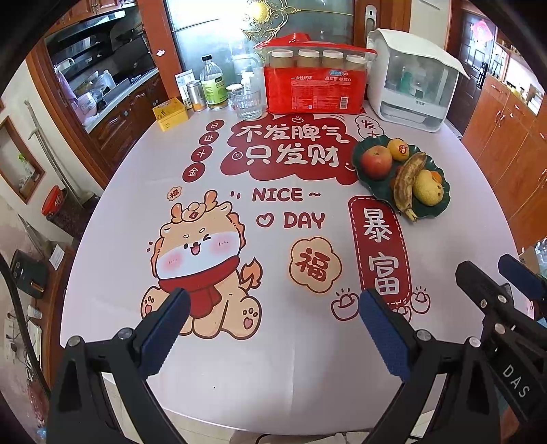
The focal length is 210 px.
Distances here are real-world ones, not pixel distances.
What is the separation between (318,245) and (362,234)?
0.081m

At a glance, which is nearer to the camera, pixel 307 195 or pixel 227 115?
pixel 307 195

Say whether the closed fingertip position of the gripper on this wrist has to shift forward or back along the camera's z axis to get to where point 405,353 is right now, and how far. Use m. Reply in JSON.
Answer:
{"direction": "back", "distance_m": 0.071}

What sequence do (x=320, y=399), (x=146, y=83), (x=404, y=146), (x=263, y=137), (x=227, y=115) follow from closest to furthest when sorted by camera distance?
(x=320, y=399)
(x=404, y=146)
(x=263, y=137)
(x=227, y=115)
(x=146, y=83)

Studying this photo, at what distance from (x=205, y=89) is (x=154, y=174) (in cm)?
32.5

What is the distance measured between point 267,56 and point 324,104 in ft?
0.688

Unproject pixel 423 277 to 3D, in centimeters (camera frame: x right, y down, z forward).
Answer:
(25.3, 7.7, 27.9)

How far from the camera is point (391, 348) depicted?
0.070 metres

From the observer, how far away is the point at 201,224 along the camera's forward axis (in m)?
0.366

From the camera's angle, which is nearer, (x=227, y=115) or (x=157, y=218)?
(x=157, y=218)

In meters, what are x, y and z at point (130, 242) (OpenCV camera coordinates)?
(-0.291, 0.023, 0.360)

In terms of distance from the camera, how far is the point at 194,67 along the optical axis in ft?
1.783

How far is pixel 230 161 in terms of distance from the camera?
0.447 meters

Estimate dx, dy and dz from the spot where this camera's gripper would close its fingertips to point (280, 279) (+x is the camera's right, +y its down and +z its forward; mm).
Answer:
(12, 36, 174)

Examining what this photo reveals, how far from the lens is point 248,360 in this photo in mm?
247

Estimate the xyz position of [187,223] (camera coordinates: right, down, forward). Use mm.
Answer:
(-158, -16, 369)

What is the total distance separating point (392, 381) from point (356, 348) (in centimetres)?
8.5

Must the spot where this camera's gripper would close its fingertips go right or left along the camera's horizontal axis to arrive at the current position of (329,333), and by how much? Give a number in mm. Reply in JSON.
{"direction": "right", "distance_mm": 79}

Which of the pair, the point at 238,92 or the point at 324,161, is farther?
the point at 238,92

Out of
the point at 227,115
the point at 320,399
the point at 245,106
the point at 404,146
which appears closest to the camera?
the point at 320,399

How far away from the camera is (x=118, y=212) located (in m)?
0.407

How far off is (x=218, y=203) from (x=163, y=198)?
0.138 metres

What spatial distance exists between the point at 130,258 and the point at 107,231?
0.128 meters

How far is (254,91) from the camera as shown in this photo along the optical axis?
0.519m

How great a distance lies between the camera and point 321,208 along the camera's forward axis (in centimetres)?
36.3

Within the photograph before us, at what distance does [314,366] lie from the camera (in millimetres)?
237

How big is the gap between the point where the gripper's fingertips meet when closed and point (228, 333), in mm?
186
